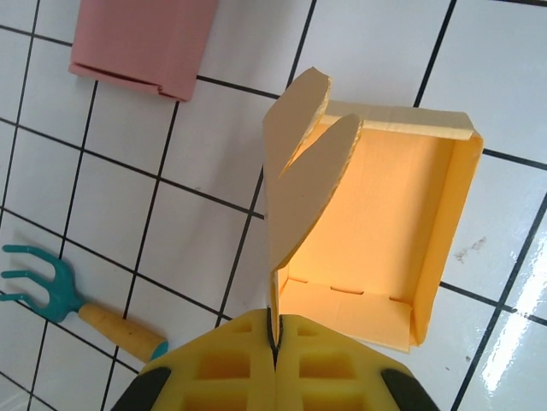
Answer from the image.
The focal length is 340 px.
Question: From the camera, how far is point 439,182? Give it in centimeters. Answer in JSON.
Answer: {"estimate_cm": 21.7}

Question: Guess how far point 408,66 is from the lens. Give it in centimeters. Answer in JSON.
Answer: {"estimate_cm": 24.7}

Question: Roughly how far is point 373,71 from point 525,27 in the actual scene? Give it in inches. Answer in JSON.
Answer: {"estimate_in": 3.9}

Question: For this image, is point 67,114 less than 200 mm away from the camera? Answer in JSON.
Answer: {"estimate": false}

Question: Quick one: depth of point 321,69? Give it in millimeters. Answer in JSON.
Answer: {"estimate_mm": 268}

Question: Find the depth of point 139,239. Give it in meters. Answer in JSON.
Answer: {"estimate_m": 0.335}

